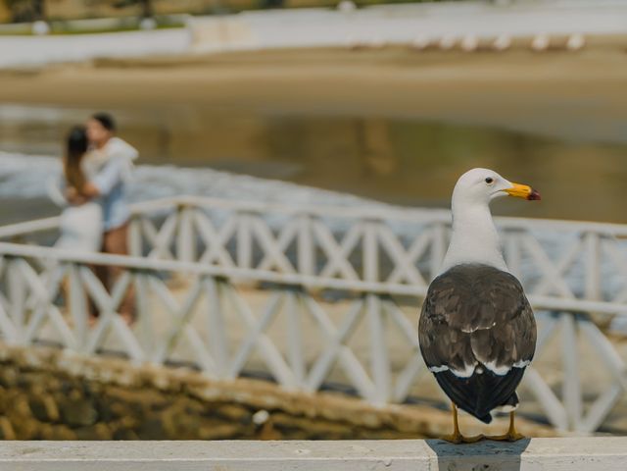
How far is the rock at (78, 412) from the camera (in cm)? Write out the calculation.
Edges: (60, 412), (97, 412)
Physical size ≈ 28.7 cm
Apparent size = 97 − 60 = 37 px
Focal length ≈ 1830 px
Depth = focal length × physical size ÷ apparent size = 1830 × 28.7 ÷ 37 = 1419.5 cm
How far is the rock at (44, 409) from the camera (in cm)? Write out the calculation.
Edges: (30, 408), (58, 408)
Physical size ≈ 22.8 cm
Apparent size = 58 − 30 = 28 px
Depth = focal length × physical size ÷ apparent size = 1830 × 22.8 ÷ 28 = 1490.1 cm
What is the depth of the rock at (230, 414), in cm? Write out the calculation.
Edges: (214, 409), (251, 415)
Physical size ≈ 28.6 cm
Apparent size = √((251 − 214)² + (415 − 409)²) = 37 px
Depth = focal length × physical size ÷ apparent size = 1830 × 28.6 ÷ 37 = 1414.5 cm
